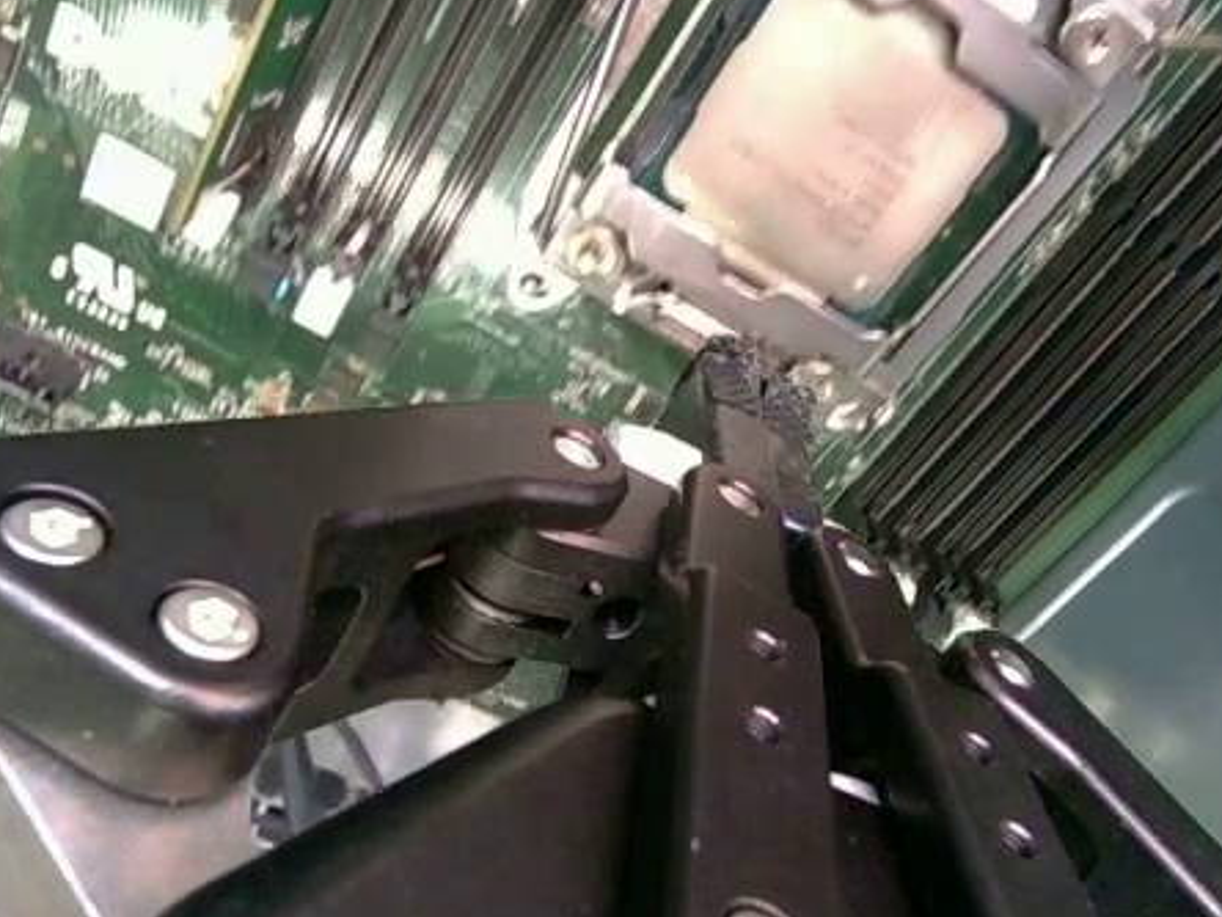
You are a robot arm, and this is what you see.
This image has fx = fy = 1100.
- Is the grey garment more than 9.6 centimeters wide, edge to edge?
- The camera can't see the grey garment from here.
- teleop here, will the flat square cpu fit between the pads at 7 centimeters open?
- Yes.
